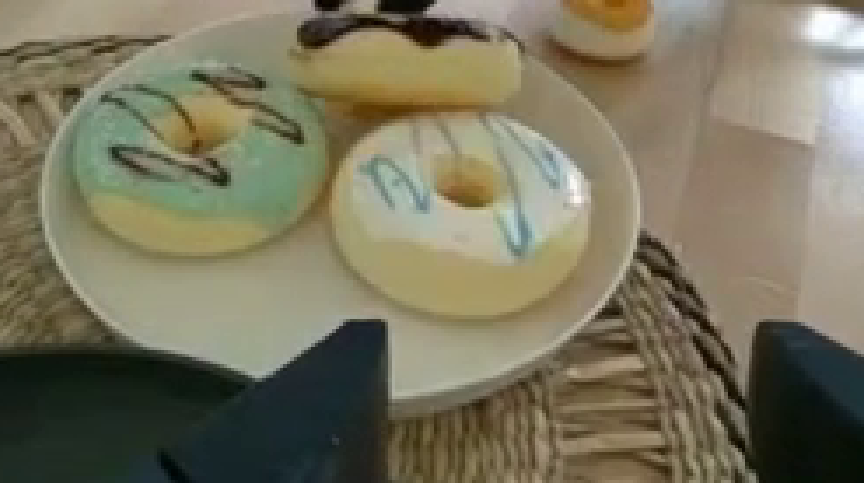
The distance from the camera to the white plate comes out to 13.7 inches.
Judging by eye, the green-iced donut is 15.3 inches from the camera.
The green-iced donut is roughly 3.1 inches across.
The actual distance between the white plate seen at (232, 309) and the green-iced donut seen at (201, 138) is close to 2.7 inches.
